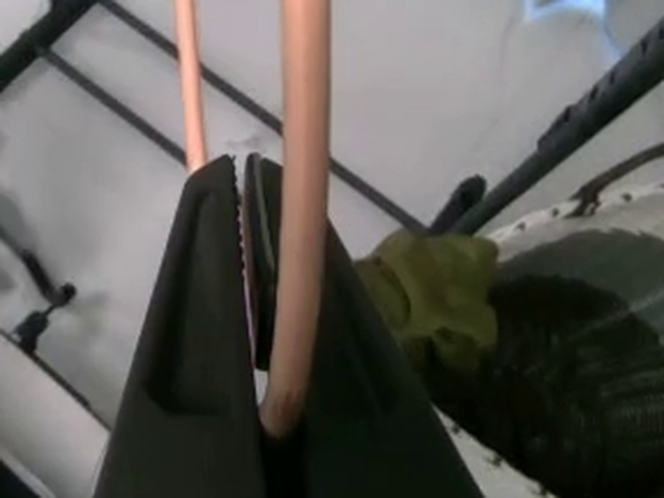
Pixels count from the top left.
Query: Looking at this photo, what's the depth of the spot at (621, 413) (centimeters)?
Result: 112.4 centimeters
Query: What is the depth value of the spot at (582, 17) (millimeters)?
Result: 1416 millimeters
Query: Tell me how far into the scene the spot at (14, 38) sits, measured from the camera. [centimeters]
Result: 117.2 centimeters
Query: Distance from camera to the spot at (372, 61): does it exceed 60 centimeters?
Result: yes
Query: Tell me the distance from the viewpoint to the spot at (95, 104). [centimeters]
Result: 116.7 centimeters
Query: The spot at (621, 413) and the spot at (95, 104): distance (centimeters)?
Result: 89.7 centimeters
